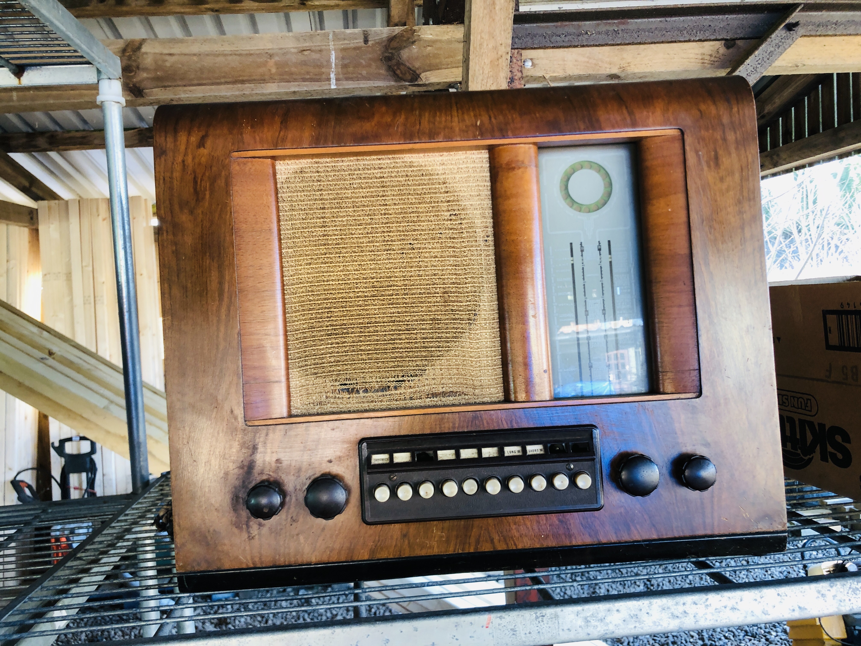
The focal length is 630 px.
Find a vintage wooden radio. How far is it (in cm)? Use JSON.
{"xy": [465, 332], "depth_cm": 55.7}
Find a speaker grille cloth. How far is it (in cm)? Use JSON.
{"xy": [389, 282], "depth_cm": 55.2}
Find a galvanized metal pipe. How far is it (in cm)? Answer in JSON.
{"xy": [124, 276], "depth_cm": 72.6}
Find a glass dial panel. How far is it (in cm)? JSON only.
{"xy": [593, 271], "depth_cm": 56.6}
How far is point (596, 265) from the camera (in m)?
0.566
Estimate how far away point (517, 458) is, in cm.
52.6
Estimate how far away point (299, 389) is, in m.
0.551
